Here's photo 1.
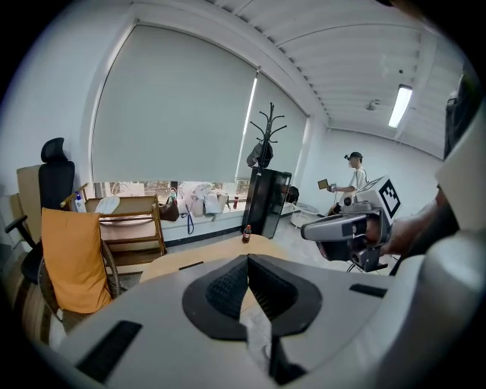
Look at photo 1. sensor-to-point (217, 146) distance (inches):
53.0
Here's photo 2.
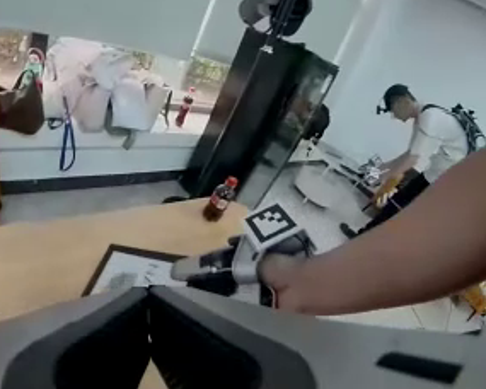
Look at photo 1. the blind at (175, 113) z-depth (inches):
36.4
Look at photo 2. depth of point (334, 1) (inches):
75.2
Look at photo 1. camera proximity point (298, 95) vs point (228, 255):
point (228, 255)
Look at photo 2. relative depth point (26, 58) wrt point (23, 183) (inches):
-7.4
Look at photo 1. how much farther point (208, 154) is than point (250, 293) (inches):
32.0
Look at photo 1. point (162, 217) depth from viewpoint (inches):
39.4
